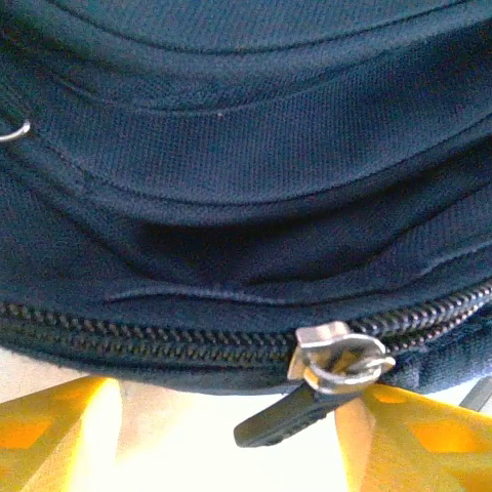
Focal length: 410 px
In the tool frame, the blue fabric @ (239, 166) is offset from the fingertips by zero inches right, two inches up and one inch forward.
